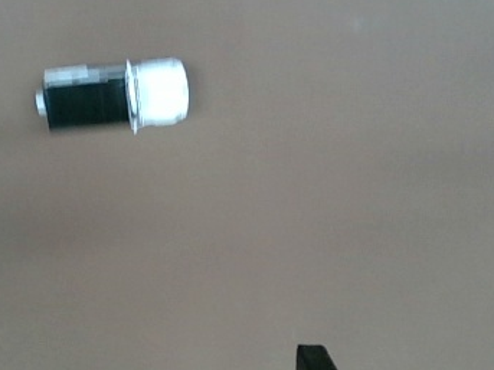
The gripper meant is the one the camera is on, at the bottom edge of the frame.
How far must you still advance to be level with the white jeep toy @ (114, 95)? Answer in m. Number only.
0.332
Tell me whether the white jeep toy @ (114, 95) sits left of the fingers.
Yes.
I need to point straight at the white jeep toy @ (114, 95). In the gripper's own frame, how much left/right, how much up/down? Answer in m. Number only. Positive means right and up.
-0.039, 0.078
